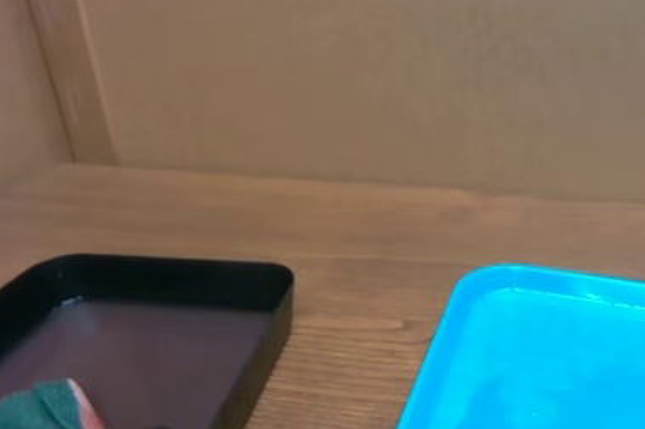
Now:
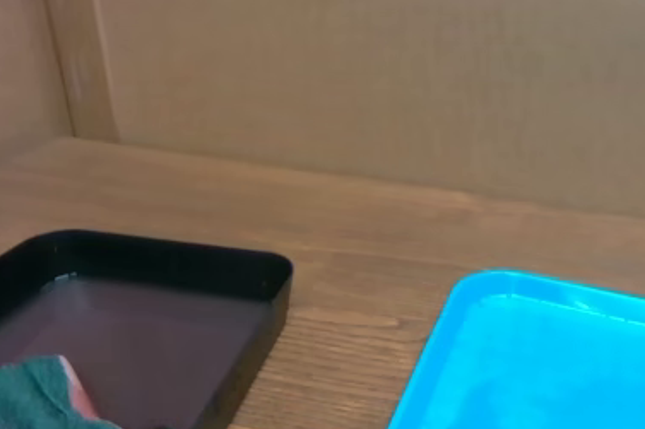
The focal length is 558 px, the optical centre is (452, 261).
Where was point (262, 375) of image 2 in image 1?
[270, 385]
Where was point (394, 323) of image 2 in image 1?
[398, 325]
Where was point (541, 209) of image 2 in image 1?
[540, 201]
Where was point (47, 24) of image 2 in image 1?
[39, 53]
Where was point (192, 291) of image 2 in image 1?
[196, 306]
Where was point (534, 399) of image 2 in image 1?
[542, 391]
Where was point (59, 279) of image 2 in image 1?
[65, 304]
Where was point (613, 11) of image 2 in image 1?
out of view
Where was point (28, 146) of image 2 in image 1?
[29, 174]
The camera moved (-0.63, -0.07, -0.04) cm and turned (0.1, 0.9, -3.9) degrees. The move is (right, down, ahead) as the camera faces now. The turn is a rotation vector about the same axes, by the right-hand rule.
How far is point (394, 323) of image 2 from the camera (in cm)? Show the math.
Match in image 1: (398, 325)
Lens distortion: small
With the camera's turn undone = (398, 325) rotated by (-0.1, -0.9, 3.9) degrees = (385, 322)
Parallax in x = 385 - 394 = -9 px, too small to triangulate
Estimated depth: about 40.2 cm
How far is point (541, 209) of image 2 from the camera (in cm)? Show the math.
Match in image 1: (540, 201)
Lens distortion: small
With the camera's turn undone = (540, 201) rotated by (-0.1, -0.9, 3.9) degrees = (535, 208)
Parallax in x = 535 - 541 = -6 px, too small to triangulate
Estimated depth: about 60.5 cm
